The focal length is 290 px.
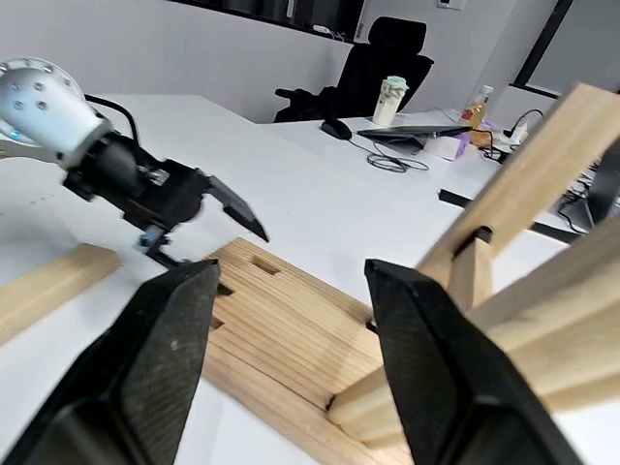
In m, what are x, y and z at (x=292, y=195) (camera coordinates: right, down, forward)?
(-0.020, -0.090, 0.491)

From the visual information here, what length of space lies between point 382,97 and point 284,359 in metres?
1.08

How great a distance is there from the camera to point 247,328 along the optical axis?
0.24 meters

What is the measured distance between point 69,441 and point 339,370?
210 mm

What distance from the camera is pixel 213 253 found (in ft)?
1.09

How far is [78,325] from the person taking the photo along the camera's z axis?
0.23 m

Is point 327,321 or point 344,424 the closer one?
point 344,424

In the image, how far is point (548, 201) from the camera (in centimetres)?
21.6

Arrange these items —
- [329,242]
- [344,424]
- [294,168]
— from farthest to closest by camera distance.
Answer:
[294,168], [329,242], [344,424]

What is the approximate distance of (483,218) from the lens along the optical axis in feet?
0.74

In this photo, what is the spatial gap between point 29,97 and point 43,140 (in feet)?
0.09

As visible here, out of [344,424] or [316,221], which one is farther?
[316,221]

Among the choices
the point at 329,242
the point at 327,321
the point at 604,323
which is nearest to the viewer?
the point at 604,323

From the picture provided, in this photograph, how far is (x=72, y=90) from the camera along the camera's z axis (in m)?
0.21

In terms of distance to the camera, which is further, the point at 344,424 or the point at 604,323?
the point at 344,424

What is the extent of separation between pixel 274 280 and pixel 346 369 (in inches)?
4.52

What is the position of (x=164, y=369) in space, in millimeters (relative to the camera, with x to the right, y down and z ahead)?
(-30, 26, 64)

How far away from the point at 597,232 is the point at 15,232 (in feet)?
1.43

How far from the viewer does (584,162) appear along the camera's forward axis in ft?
0.65

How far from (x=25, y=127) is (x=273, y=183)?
13.66 inches

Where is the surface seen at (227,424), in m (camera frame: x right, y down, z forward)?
(-0.047, 0.109, 0.182)

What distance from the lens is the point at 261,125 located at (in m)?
0.76

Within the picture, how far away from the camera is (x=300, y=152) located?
2.181 ft
